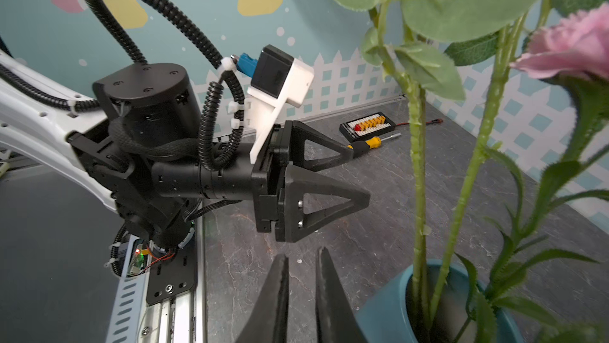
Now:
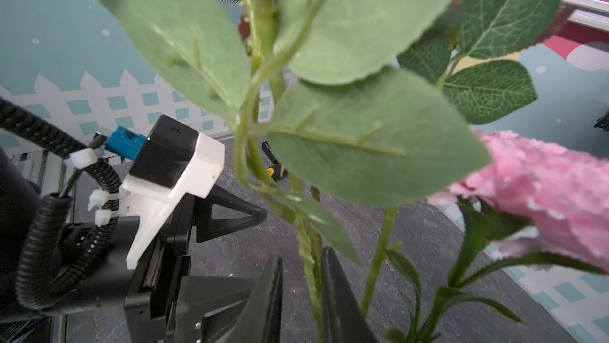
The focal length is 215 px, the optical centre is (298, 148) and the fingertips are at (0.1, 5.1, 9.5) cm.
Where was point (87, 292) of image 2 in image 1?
[227, 181]
